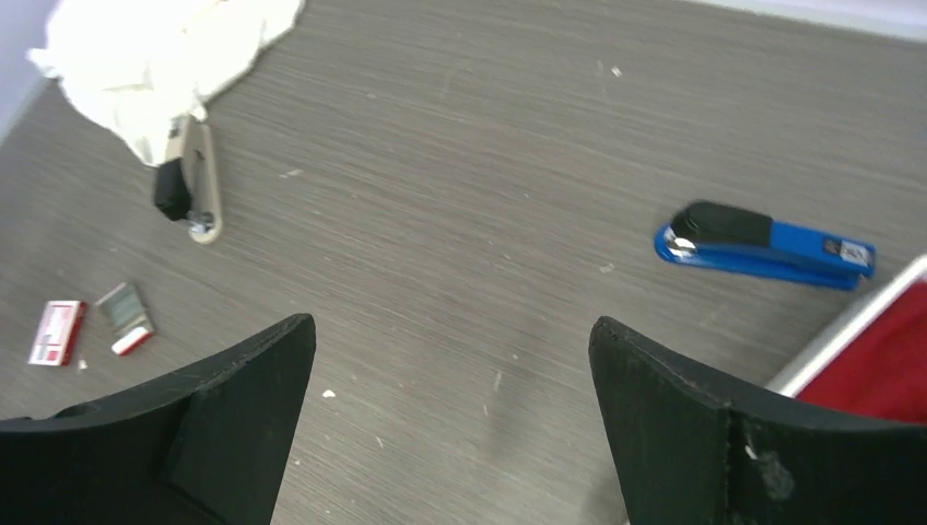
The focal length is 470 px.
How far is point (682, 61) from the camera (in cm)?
46.5
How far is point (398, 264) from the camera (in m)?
0.453
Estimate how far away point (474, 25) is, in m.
0.528
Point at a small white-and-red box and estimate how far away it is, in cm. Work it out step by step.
Position in the image: (62, 317)
Edges: (47, 365), (68, 301)
Size in pixels = sqrt((68 - 47)^2 + (365 - 301)^2) = 67 px
Actual size: about 6.8 cm
Distance from the camera = focal length * actual size / size in pixels = 470 * 6.8 / 67 = 47.7 cm
